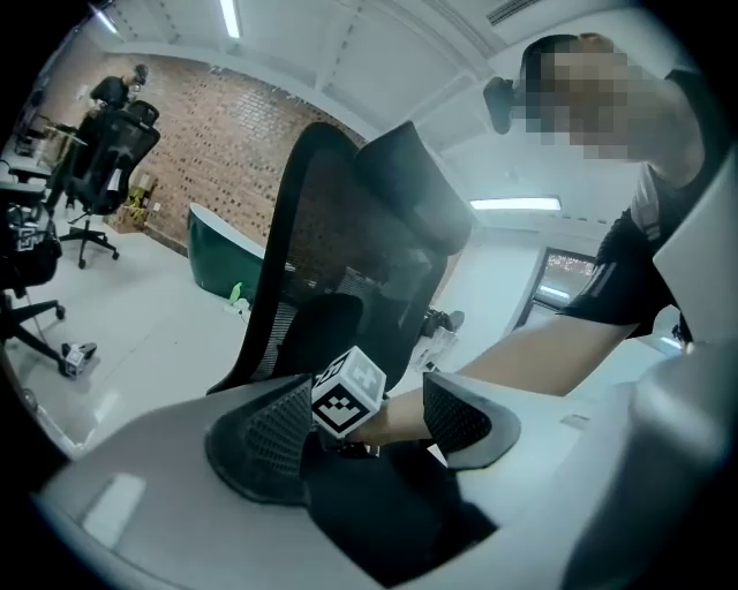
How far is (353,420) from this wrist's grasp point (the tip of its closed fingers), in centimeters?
12.0

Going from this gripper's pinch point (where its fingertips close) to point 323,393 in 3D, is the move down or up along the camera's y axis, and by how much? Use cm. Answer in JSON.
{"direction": "down", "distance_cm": 6.0}

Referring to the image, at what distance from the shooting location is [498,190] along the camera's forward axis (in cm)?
191.6

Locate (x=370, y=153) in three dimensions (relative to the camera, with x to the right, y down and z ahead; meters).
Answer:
(0.002, -0.226, 0.239)

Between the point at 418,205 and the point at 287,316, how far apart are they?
344 millimetres

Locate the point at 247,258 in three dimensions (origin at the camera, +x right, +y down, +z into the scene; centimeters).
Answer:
(-107.4, -29.9, 133.9)

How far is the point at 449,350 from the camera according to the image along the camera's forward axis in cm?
257.7

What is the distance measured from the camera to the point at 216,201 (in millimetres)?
1493

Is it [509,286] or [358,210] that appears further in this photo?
[509,286]

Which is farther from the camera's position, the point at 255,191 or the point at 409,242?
the point at 255,191

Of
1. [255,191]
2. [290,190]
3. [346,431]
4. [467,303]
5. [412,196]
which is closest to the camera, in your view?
[346,431]

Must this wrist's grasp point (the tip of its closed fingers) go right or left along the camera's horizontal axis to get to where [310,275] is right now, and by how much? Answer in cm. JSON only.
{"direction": "left", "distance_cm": 10.3}

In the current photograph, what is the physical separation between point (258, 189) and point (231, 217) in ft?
1.505

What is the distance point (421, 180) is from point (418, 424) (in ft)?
1.408

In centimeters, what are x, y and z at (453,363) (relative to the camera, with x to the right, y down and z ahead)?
(130.0, 109.7, 242.2)

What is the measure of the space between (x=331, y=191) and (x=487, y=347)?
2.723 m

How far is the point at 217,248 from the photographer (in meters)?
1.174

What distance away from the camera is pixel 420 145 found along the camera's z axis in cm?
28.7

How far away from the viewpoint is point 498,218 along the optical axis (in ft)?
7.865

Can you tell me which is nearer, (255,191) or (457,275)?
(255,191)

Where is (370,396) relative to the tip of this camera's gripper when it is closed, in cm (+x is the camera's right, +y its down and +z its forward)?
(-0.6, 6.8, 7.4)

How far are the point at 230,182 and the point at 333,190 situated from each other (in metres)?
2.267

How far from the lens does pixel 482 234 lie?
9.291 feet

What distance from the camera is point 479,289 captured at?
100.77 inches

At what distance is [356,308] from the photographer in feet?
1.133

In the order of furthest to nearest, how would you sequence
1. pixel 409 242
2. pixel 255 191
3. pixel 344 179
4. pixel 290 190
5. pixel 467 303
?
pixel 467 303, pixel 255 191, pixel 409 242, pixel 344 179, pixel 290 190

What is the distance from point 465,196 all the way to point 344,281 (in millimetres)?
2943
